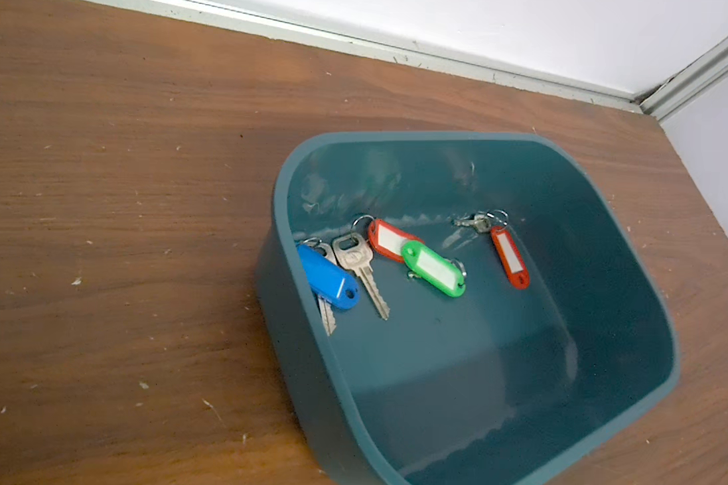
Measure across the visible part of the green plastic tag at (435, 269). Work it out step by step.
Physical span ≈ 5.2 cm
Endpoints: (402, 247), (464, 289)
Apparent span = √((464 - 402)² + (289 - 247)²) = 75 px
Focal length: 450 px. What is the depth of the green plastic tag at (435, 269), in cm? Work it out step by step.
Distance = focal length × physical span / apparent span = 450 × 5.2 / 75 = 31.2 cm
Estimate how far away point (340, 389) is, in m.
0.16
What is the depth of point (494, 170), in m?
0.31
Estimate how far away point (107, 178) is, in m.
0.23
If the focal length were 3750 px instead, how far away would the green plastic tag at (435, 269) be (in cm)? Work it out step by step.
Distance = focal length × physical span / apparent span = 3750 × 5.2 / 75 = 260.0 cm
